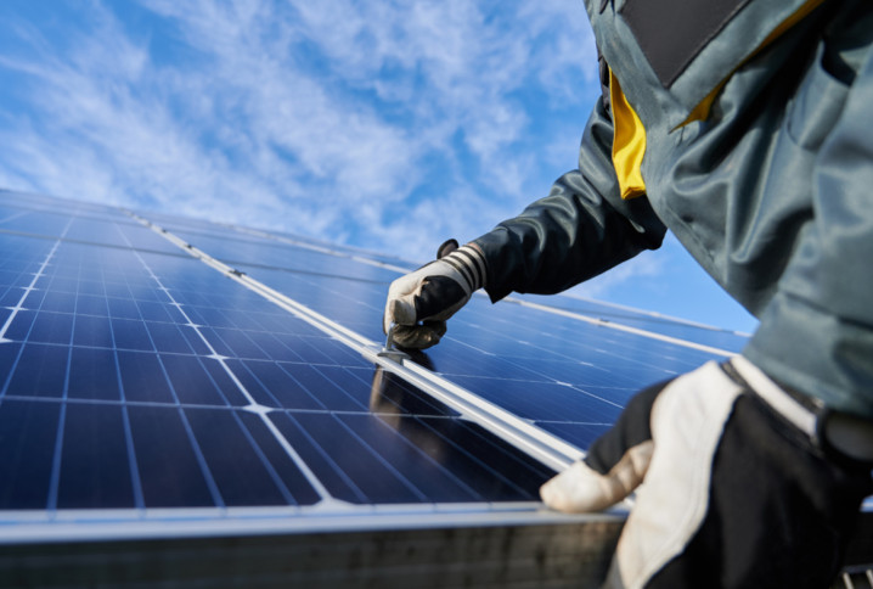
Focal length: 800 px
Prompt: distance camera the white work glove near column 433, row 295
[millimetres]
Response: 1061 millimetres

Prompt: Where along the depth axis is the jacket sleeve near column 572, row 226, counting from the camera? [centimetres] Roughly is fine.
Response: 110 centimetres

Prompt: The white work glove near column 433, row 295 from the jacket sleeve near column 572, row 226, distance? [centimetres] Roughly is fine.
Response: 21 centimetres

